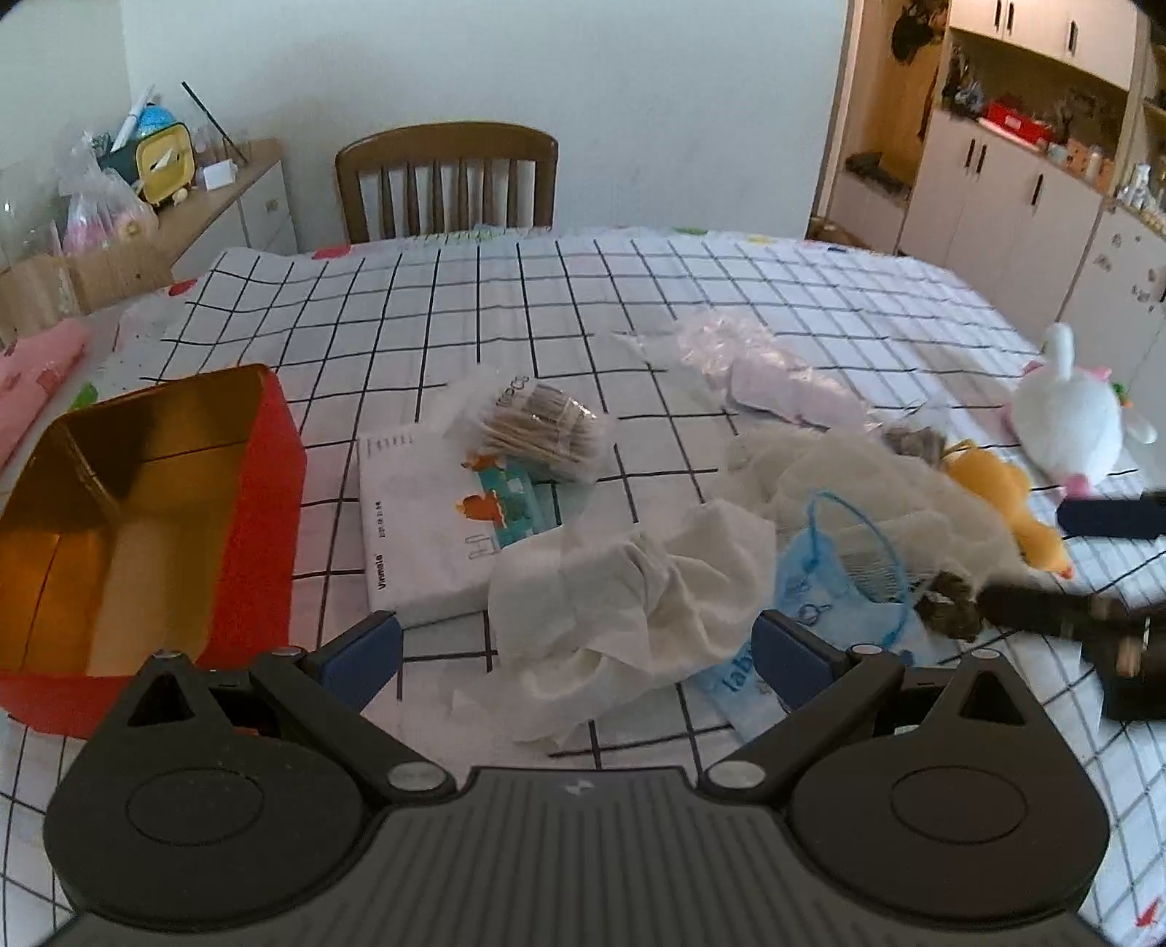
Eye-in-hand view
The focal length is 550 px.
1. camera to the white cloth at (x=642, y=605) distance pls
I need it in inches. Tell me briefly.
The distance between the lens and the white cloth at (x=642, y=605) is 8.2 in.
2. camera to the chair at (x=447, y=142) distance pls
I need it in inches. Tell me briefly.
The distance between the lens and the chair at (x=447, y=142) is 34.9 in.
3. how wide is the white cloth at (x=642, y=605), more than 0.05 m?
Yes.
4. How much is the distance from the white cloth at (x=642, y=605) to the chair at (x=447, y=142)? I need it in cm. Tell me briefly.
Straight-line distance, the white cloth at (x=642, y=605) to the chair at (x=447, y=142): 101.9 cm.
